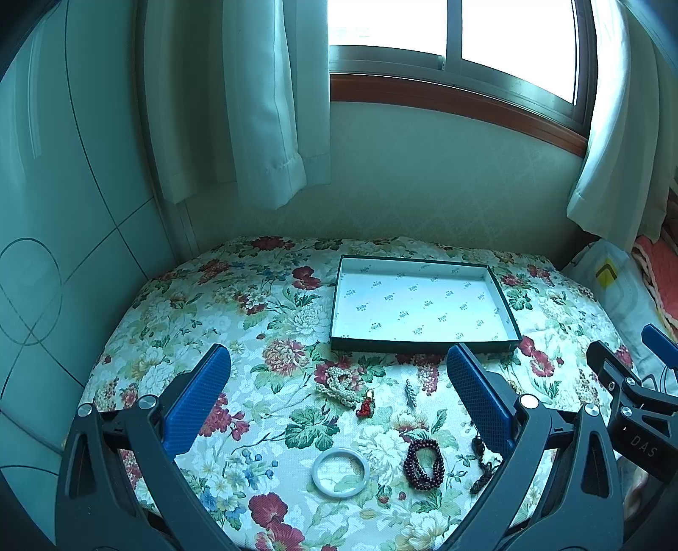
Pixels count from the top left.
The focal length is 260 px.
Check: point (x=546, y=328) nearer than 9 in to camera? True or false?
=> False
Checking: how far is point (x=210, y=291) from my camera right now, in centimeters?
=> Around 50.1 cm
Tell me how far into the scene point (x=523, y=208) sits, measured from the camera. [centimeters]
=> Around 64.7 cm
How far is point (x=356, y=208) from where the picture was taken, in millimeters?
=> Around 694 mm
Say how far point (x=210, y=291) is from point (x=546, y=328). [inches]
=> Around 28.2 in
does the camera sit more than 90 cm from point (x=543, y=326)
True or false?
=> False
